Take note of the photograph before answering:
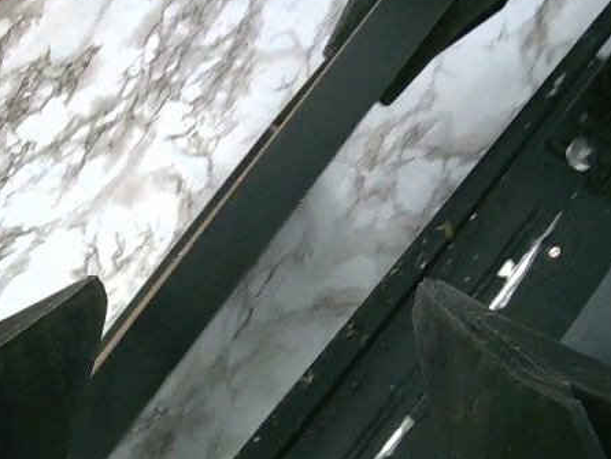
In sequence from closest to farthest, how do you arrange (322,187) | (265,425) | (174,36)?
(265,425) → (322,187) → (174,36)

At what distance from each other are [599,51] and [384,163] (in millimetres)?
240

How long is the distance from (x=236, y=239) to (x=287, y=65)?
1.336 ft

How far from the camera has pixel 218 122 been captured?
1.723 ft

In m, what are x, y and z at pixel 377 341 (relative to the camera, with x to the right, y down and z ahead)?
(0.063, 0.098, 0.473)

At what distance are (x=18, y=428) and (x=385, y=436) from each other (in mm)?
398

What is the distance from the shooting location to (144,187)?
1.682ft

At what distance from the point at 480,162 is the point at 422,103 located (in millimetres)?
79

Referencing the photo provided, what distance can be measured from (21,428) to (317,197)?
0.42m

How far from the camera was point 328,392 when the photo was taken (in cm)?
46.6

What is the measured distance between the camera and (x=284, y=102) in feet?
1.73

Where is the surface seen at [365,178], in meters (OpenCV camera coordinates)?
(0.055, -0.047, 0.506)

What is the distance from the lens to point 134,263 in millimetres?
495

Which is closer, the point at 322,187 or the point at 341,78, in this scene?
the point at 341,78

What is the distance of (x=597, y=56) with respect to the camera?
526 millimetres

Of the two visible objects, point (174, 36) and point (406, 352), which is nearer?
point (406, 352)

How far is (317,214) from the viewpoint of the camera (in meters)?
0.50

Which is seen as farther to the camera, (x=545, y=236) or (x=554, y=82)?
(x=554, y=82)

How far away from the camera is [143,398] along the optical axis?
0.16 m

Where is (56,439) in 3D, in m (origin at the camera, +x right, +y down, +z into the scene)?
(-0.054, 0.046, 0.114)

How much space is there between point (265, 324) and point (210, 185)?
0.463 feet

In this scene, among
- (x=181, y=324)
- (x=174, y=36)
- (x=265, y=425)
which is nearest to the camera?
(x=181, y=324)

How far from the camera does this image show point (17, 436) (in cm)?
9.6
